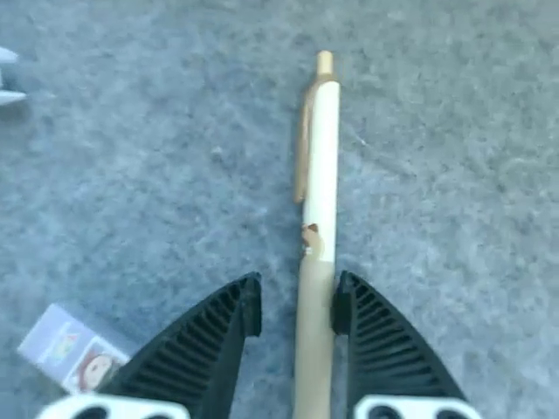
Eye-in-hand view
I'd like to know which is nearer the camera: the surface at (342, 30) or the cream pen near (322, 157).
the cream pen near (322, 157)
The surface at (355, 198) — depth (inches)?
~5.6in
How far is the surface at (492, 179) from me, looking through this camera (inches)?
~5.6in
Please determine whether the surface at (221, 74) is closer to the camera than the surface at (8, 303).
no
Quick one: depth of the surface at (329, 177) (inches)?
~5.4in
